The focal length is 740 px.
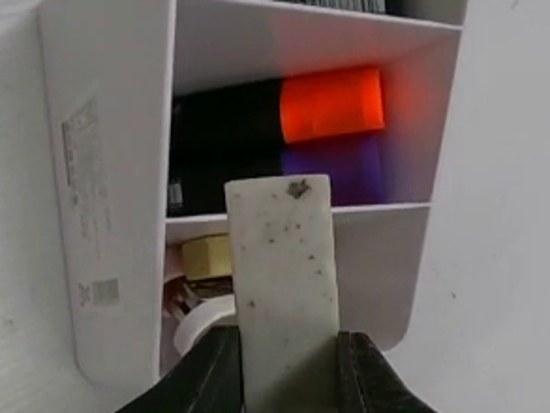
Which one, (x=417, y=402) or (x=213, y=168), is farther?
(x=213, y=168)

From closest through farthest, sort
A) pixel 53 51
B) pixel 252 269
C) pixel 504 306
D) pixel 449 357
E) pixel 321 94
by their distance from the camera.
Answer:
1. pixel 252 269
2. pixel 321 94
3. pixel 53 51
4. pixel 449 357
5. pixel 504 306

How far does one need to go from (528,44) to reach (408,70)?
210mm

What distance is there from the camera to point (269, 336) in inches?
5.59

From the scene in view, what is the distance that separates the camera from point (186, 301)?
25.3 cm

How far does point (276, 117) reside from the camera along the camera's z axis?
238 mm

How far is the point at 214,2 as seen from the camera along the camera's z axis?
0.585 ft

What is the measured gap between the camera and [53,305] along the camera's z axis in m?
0.259

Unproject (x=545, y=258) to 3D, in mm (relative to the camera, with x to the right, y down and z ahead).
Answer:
(150, 29, 398)

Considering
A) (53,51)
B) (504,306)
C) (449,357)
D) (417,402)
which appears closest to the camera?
(417,402)

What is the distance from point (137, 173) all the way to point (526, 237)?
0.867 ft

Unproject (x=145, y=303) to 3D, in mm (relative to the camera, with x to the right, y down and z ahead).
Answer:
(-34, 26, 196)

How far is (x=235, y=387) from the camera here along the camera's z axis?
0.133 m

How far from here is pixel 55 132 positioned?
26.1cm

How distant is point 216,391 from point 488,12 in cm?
34.2

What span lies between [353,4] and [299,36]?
31 millimetres

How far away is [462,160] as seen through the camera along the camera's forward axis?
374 mm

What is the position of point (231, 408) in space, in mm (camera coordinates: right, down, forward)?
(-8, 36, 130)

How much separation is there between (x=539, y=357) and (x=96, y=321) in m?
0.254

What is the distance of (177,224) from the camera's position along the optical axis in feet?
0.625

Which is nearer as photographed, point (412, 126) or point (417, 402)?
point (417, 402)

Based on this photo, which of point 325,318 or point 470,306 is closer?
point 325,318

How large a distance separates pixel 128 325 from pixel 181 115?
74 millimetres
